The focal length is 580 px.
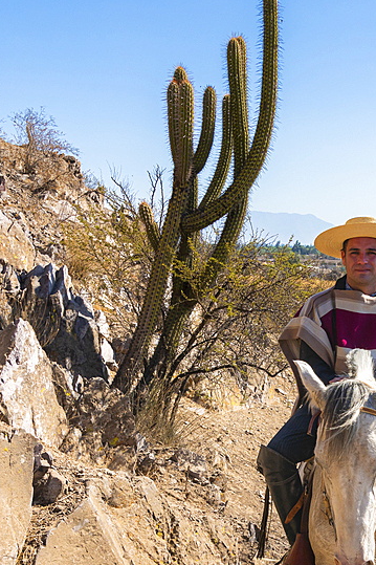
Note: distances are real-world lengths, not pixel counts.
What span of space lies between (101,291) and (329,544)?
6.07 m

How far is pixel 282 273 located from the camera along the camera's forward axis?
311 inches

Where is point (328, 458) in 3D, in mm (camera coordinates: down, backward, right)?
(812, -2597, 647)

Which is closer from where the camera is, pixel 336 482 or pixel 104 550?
pixel 336 482

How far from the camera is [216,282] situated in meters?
7.03

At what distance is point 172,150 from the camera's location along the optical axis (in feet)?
21.6

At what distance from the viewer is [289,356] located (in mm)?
4381

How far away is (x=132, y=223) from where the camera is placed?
843 centimetres

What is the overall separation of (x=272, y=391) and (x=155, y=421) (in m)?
4.56

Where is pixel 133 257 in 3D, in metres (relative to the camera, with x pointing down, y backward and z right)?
(-0.33, -8.13, -0.73)

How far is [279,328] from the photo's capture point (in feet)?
28.9

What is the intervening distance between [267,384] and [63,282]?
5.27m

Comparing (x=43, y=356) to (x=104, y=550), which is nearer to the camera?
(x=104, y=550)

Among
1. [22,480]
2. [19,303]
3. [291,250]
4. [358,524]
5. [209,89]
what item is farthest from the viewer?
[291,250]

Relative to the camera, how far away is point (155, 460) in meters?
5.67

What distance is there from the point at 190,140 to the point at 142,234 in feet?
5.90

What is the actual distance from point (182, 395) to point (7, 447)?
13.8 feet

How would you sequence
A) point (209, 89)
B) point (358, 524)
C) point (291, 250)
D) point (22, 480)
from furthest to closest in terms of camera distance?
point (291, 250) → point (209, 89) → point (22, 480) → point (358, 524)

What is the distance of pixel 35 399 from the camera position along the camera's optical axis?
4.91m

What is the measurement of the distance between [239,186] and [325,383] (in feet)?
10.7

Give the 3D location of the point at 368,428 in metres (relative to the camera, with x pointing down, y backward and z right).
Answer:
(0.67, -2.59, 0.83)

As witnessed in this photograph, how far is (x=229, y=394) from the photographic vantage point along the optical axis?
9385 mm

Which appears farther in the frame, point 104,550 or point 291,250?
point 291,250
